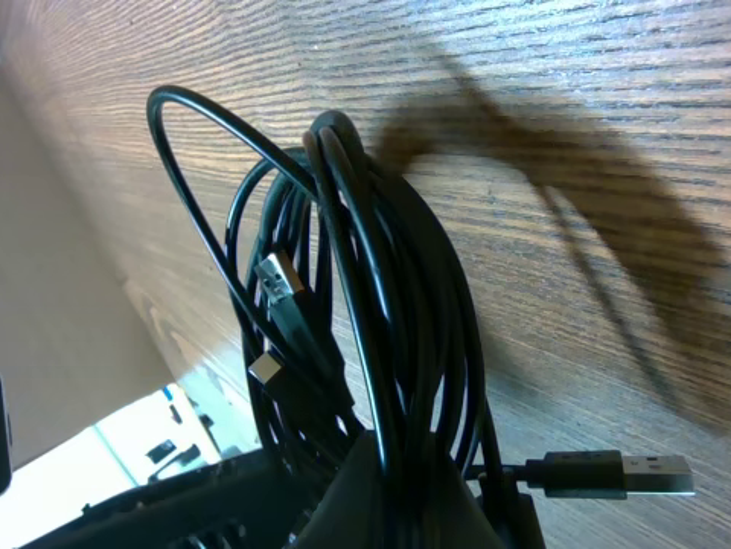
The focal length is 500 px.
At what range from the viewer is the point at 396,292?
0.276ft

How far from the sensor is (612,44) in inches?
3.08

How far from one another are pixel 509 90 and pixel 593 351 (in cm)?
6.3

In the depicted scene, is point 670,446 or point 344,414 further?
point 344,414

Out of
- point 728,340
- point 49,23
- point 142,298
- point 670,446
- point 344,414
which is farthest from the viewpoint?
point 142,298

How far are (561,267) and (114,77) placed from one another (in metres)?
0.285

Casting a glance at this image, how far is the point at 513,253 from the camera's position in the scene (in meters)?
0.118

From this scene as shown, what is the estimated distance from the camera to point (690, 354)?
93 millimetres

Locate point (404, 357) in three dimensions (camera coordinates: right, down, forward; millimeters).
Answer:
(7, 14, 83)

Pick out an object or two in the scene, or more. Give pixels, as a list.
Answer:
- bunched strands [376, 275]
- USB-A plug [614, 473]

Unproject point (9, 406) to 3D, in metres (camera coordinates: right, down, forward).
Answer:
(-0.490, 0.183, 0.719)

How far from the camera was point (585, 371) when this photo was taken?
118 mm

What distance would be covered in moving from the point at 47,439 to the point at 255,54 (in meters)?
0.798

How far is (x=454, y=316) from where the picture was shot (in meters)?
0.091

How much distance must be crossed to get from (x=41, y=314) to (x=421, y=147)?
75.0cm

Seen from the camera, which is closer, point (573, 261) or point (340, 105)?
point (573, 261)

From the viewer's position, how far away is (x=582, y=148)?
91 millimetres

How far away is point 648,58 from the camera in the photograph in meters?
0.075
